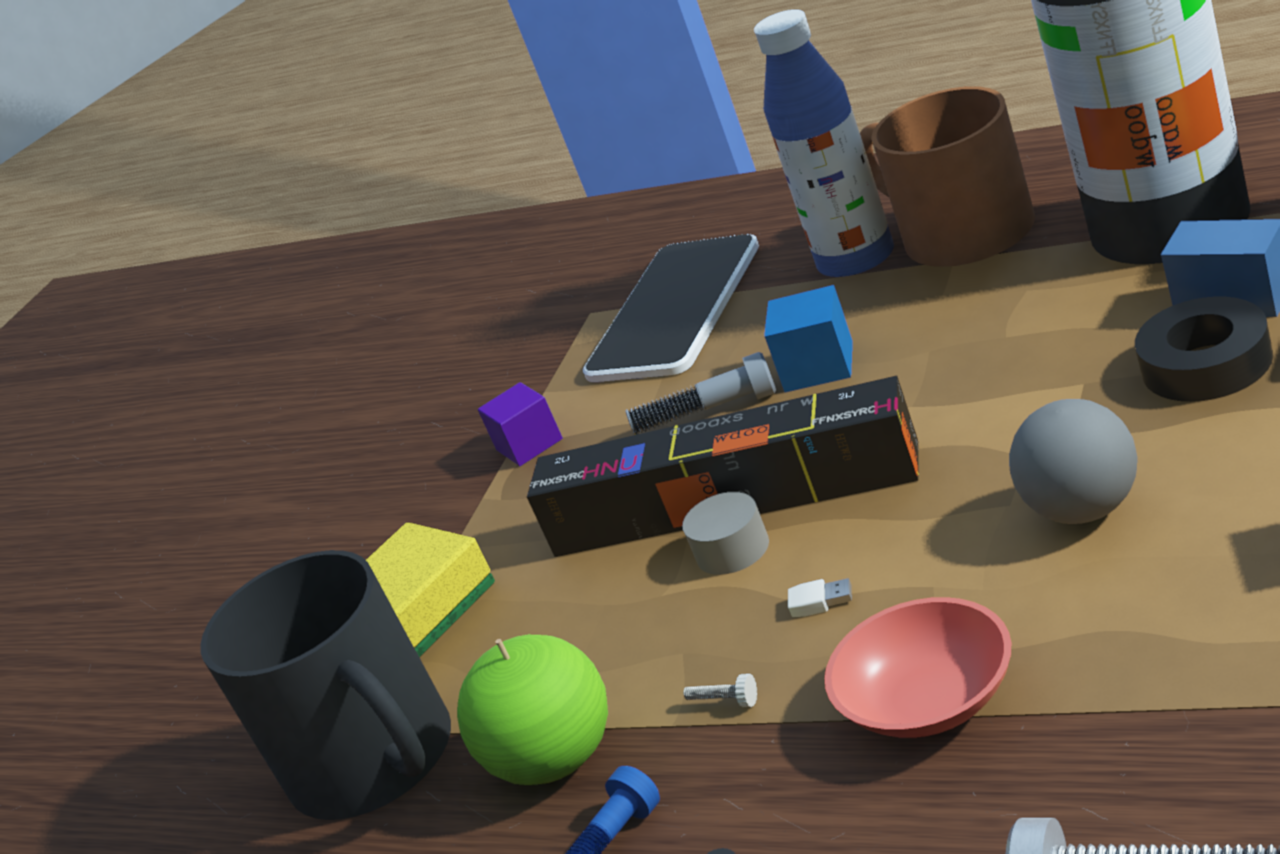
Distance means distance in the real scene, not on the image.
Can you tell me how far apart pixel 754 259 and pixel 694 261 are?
3.9cm

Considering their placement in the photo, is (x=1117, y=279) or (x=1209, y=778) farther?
(x=1117, y=279)

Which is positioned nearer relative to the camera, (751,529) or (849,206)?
(751,529)

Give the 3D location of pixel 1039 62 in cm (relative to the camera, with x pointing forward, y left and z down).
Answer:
(279.9, -61.2, -55.8)

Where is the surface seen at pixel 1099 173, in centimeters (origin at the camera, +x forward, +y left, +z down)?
(98.1, -24.7, -13.6)

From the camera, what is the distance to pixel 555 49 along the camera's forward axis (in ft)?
8.10

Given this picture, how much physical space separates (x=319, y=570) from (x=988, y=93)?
48.6 cm

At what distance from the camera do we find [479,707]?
788 millimetres

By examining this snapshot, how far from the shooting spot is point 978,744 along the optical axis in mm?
745

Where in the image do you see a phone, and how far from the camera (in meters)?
(671, 310), 1.127 meters

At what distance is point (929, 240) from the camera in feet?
3.50

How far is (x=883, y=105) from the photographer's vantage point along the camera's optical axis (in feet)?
9.40

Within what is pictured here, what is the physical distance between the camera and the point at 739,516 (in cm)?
89.6

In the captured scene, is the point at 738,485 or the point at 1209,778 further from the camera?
the point at 738,485

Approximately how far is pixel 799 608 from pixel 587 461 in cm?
15.7

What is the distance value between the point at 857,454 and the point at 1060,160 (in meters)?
0.33

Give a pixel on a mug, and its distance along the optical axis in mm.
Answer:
(953, 181), 1038 mm

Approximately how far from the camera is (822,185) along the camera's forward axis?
3.522 feet

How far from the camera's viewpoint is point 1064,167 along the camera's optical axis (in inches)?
44.27
